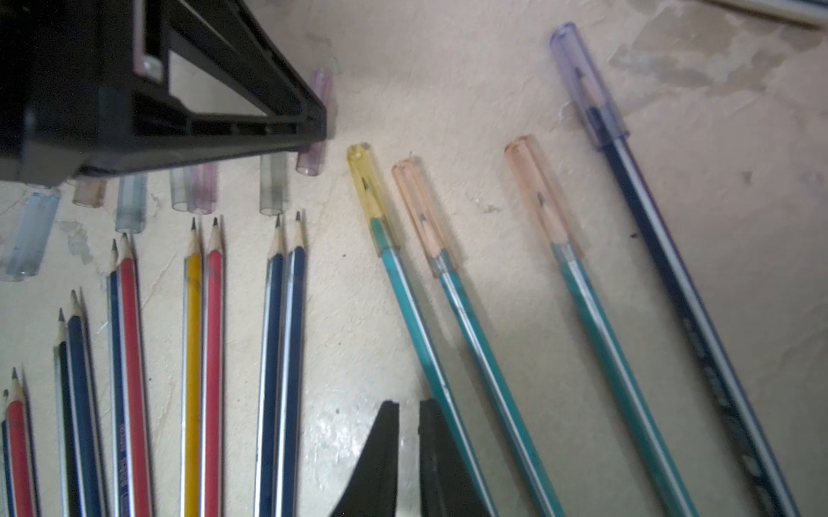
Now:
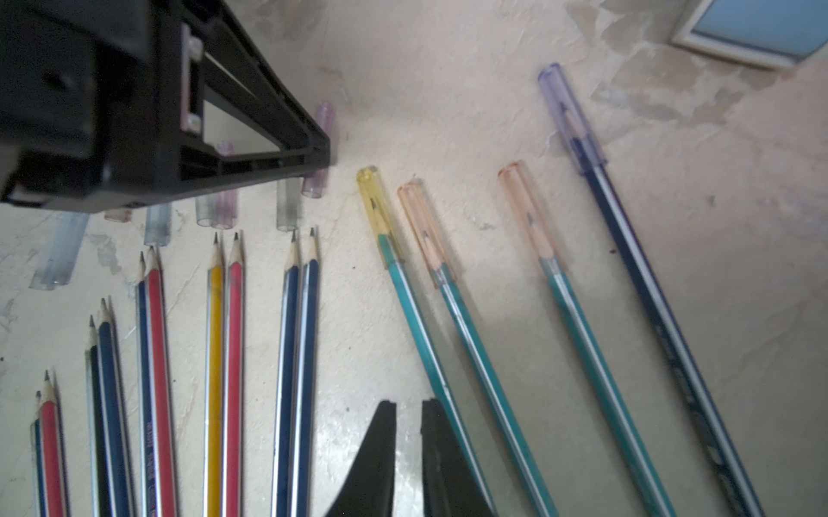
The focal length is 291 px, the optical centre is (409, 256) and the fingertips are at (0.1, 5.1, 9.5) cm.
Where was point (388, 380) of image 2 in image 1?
[381, 380]
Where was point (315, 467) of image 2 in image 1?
[302, 474]
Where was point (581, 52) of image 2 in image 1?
[598, 12]
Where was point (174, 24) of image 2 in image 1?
out of view
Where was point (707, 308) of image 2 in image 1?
[741, 299]
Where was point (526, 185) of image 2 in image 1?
[537, 162]
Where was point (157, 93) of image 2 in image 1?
[100, 24]
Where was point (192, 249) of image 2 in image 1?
[168, 236]
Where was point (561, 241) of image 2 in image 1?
[576, 224]
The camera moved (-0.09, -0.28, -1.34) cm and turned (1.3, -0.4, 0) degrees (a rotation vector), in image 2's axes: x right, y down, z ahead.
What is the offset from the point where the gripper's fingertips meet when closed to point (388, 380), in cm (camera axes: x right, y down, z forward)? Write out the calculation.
Same point in image 1: (381, 380)
Lens distortion: small
With the camera's turn undone = (381, 380) rotated by (-1.3, 0.4, 0) degrees = (383, 388)
Parallax in y = 388 - 380 = 8 px, too small to triangulate
Depth by eye: about 13.0 cm
Right of the camera: about -0.9 cm
Down from the camera: about 5.2 cm
Offset = (right, down, depth) - fingertips = (-0.9, 5.2, 13.0) - (0.1, 5.1, 9.5) = (-1.0, 0.1, 3.5) cm
Would the fingertips close on that exact spot? no
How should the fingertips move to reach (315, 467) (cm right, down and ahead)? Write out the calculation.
Same point in image 1: (302, 474)
Lens distortion: small
With the camera's turn undone = (302, 474) rotated by (-1.3, 0.4, 0) degrees = (302, 484)
Parallax in y = 484 - 467 = 17 px
Pixels from centre = 484 - 256 = 228 px
Depth = (focal length * move down - pixels from centre * move ahead) / parallax = (291 * (-0.28) - 228 * (-1.34)) / 17 = (-81.48 - (-305.52)) / 17 = 224.04 / 17 = 13.2 cm
Right of the camera: about -4.2 cm
Down from the camera: about 8.9 cm
Offset = (right, down, depth) - fingertips = (-4.2, 8.9, 13.2) - (0.1, 5.1, 9.5) = (-4.3, 3.8, 3.7) cm
Would the fingertips close on that exact spot? no
